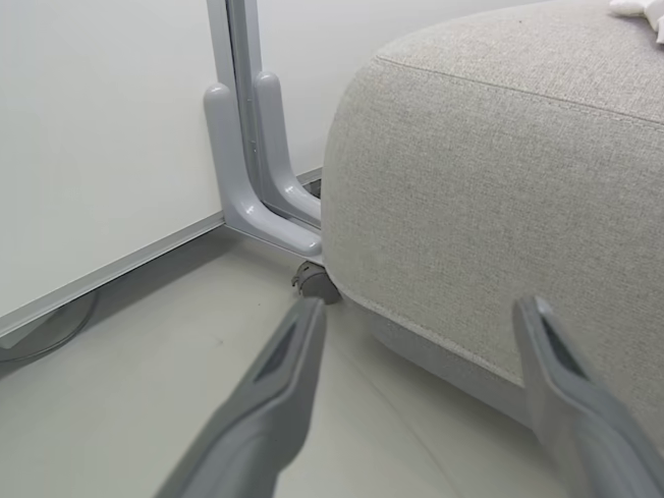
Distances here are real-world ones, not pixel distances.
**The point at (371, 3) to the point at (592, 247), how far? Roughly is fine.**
~64 cm

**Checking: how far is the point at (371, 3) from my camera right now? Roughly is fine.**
~79 cm

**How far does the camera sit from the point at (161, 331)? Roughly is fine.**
~64 cm

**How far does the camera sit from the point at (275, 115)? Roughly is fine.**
~73 cm

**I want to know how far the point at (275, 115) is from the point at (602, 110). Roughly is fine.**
~52 cm

